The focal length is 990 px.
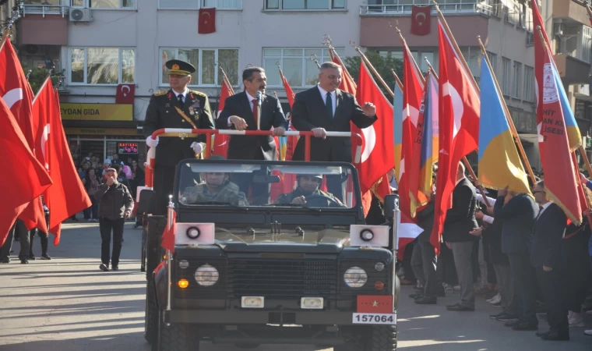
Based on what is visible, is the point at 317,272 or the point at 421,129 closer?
the point at 317,272

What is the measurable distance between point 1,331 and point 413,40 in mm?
31581

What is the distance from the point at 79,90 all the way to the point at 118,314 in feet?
104

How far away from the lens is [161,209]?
377 inches

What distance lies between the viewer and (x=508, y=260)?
12.2 m

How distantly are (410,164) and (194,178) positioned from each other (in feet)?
20.0

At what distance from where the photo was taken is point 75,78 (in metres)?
42.2

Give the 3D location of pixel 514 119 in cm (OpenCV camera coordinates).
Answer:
(942, -240, 4262)

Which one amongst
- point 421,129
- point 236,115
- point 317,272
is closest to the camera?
point 317,272

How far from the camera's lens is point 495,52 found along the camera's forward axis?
41656 millimetres

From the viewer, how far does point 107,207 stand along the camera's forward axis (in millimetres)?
17797

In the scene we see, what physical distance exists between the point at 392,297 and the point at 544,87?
15.6 ft

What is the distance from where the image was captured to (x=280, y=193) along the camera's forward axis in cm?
866

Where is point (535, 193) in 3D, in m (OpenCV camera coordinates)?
(2.80, 0.21, 11.57)

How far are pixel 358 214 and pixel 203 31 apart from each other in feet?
111

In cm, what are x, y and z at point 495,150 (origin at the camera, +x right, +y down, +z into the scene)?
(247, -31, 1223)

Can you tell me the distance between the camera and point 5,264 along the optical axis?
60.1 ft

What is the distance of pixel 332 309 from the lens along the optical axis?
738 centimetres

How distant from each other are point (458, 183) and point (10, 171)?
608 centimetres

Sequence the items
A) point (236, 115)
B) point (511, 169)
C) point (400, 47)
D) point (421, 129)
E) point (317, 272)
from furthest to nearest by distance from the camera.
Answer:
point (400, 47)
point (421, 129)
point (511, 169)
point (236, 115)
point (317, 272)

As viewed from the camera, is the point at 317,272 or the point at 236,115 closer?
the point at 317,272

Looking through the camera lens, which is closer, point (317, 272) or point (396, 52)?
point (317, 272)

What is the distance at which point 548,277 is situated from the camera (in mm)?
10758
